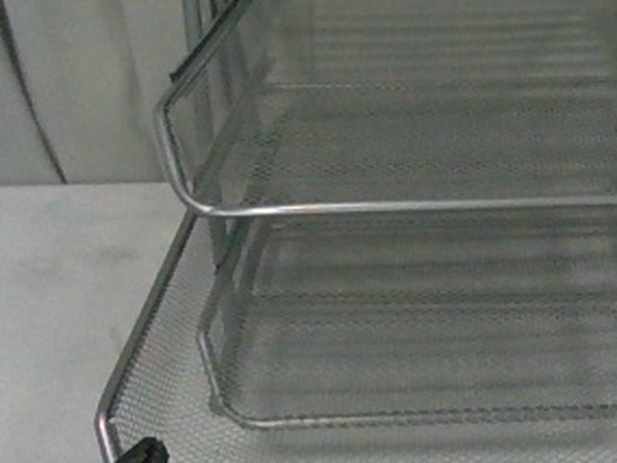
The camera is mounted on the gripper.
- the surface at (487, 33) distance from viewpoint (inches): 25.4
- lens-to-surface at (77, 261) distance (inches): 25.7
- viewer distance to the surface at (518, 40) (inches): 25.3
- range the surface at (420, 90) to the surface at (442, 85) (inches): 0.7
